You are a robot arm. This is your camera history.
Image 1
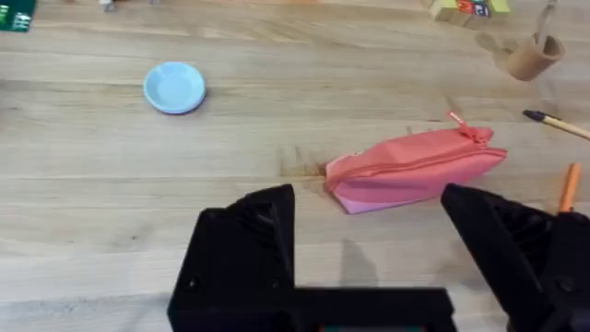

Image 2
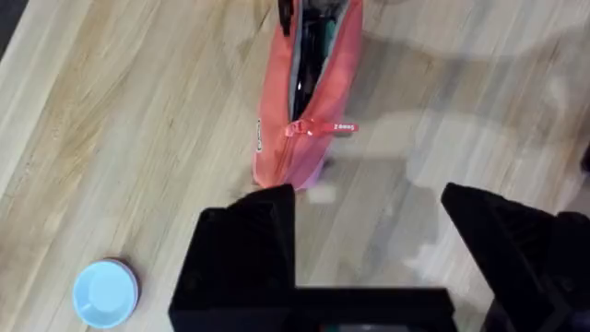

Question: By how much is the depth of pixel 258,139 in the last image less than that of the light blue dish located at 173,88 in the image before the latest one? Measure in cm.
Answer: 9.0

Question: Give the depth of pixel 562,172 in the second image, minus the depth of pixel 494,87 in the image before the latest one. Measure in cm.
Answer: -18.8

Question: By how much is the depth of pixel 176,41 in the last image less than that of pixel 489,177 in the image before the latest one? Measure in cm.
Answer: 6.9

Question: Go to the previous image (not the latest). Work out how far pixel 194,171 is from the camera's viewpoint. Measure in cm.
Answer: 43.8

